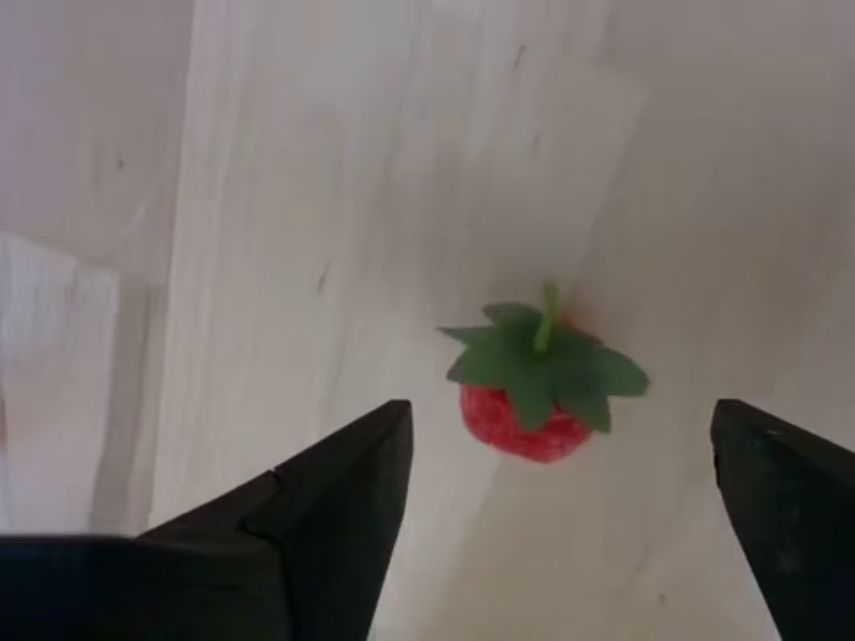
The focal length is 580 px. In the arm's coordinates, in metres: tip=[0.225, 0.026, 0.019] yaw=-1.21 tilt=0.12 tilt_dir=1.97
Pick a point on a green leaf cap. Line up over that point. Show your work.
Green leaf cap: at (531, 413)
Going straight down, the gripper lands at: (550, 398)
Gap right in the picture ≈ -0.003 m
Gap up in the picture ≈ -0.003 m
Picture right, in the arm's axes = (cos(yaw), sin(yaw)) = (cos(-1.21), sin(-1.21)) = (0.353, -0.936)
Picture up, in the arm's axes = (-sin(yaw), cos(yaw)) = (0.936, 0.353)
Move = gap right × picture right + gap up × picture up = -0.003 × (0.353, -0.936) + (-0.003) × (0.936, 0.353) = (-0.004, 0.002) m
Goal = tip + move = (0.225, 0.026) + (-0.004, 0.002) = (0.221, 0.028) m
Distance to move = √((-0.004)² + 0.002²) = 0.004 m
Lined up before the move (within 0.02 m)? 0.004 < 0.02, so yes
